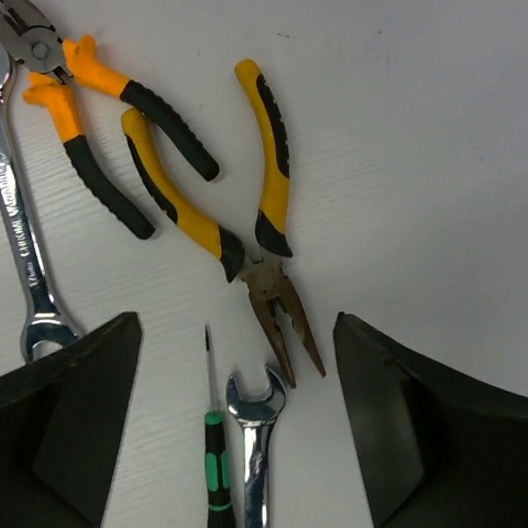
If you're looking at the long wrench near (13, 209) in the image and want to look at the screwdriver near (213, 462) next, which way do you shift your gaze, left or right?
right
To centre the long wrench near (13, 209) in a zoomed-in view, which direction should the image itself be dragged, left or right?
right
